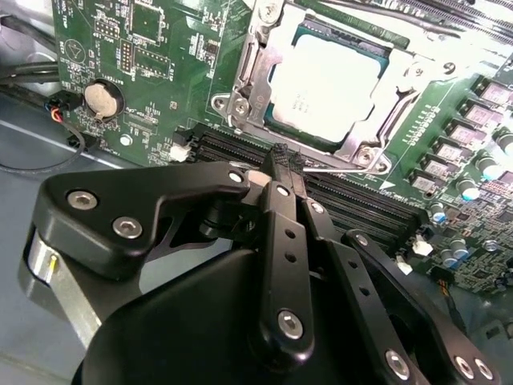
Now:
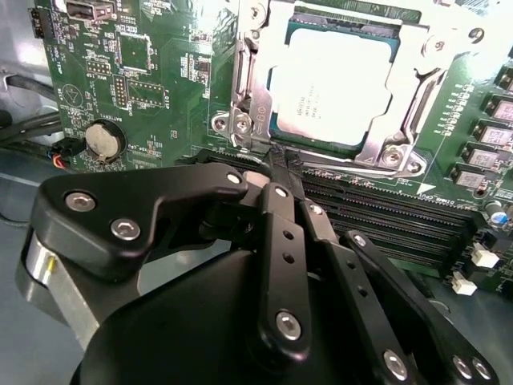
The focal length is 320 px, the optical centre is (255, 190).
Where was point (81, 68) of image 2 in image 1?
[88, 26]
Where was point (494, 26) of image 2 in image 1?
[463, 63]
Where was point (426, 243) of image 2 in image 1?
[378, 230]
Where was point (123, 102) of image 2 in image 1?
[128, 67]
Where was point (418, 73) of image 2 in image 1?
[398, 90]
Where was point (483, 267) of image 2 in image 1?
[420, 254]
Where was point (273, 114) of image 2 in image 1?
[270, 104]
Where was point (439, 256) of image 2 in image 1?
[387, 241]
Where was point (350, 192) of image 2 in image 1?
[325, 180]
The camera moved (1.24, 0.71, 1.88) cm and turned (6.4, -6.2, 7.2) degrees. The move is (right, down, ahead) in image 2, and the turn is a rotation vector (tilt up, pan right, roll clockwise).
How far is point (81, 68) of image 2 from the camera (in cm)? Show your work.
Match in image 1: (88, 26)
Lens distortion: small
Corrected for the turn = (88, 26) rotated by (-6.4, 6.2, -7.2) degrees = (121, 93)
Parallax in x = 121 − 81 = 40 px
Pixels from centre = 121 − 255 = -134 px
Depth = (focal length × move right − pixels from centre × move ahead) ÷ parallax = (320 × 1.24 − (-134) × 1.88) ÷ 40 = (396.8 − (-251.92)) ÷ 40 = 648.72 ÷ 40 = 16.2 cm
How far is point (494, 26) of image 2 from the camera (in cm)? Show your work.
Match in image 1: (463, 63)
Lens distortion: small
Corrected for the turn = (463, 63) rotated by (-6.4, 6.2, -7.2) degrees = (489, 67)
Parallax in y = 67 − 26 = 41 px
Pixels from centre = 67 − 190 = -123 px
Depth = (focal length × move down − pixels from centre × move ahead) ÷ parallax = (320 × 0.71 − (-123) × 1.88) ÷ 41 = (227.2 − (-231.24)) ÷ 41 = 458.44 ÷ 41 = 11.2 cm
